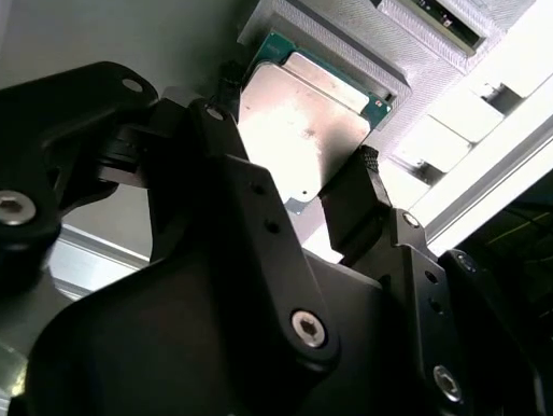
**Question:** Answer this for the image: the point at (405, 102) closer to the camera than the point at (3, 378)? (Y/N)
**Answer:** N

**Question:** Is it the point at (454, 393) or the point at (355, 277) that's farther from the camera?
**Answer:** The point at (355, 277)

**Question:** What's the distance to the point at (17, 39) from the camera position?
**Answer:** 5.6 inches

**Question:** What's the z-distance of the point at (295, 110) from the camera?
**Answer:** 5.6 inches

